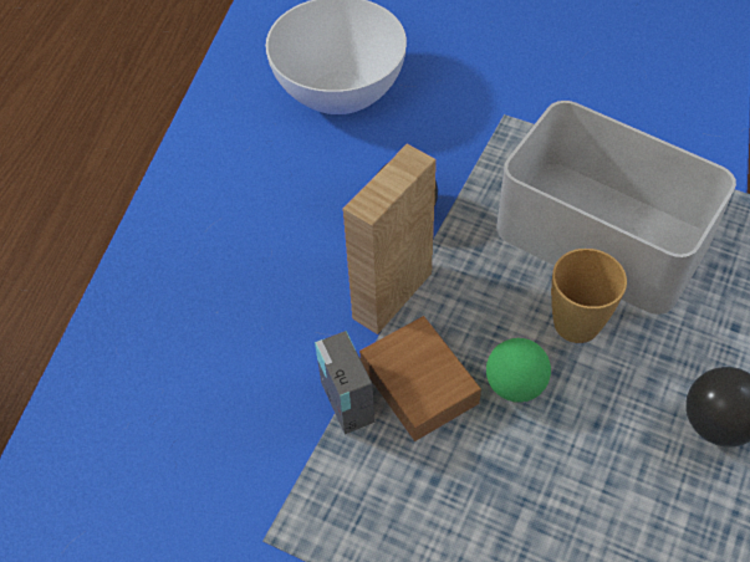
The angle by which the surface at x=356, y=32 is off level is 60 deg.
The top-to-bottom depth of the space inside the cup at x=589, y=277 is 7.2 cm.
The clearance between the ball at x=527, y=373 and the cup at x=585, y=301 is 3.5 cm.
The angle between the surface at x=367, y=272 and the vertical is 0 deg.
